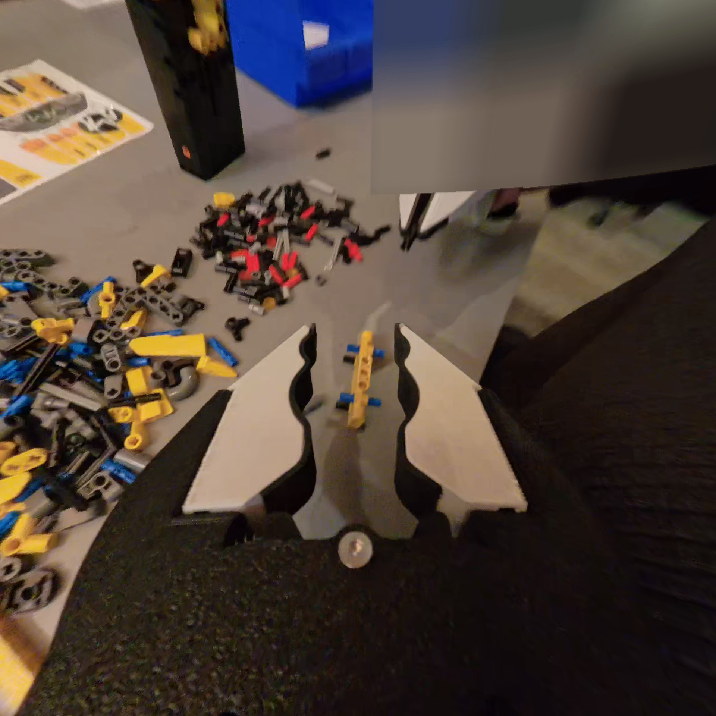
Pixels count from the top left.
How far away from the viewer does the printed sheet at x=54, y=120 sit? I need it in inches. Digits only.
Answer: 9.7
camera to the tall black box at x=190, y=85 distance pls
I need it in inches. Digits only.
Answer: 7.8
Camera distance of the spot at pixel x=236, y=208? I need it in inches. Digits only.
Answer: 9.2
What's the depth to the spot at pixel x=623, y=257? I need it in inches. Digits only.
Answer: 60.3
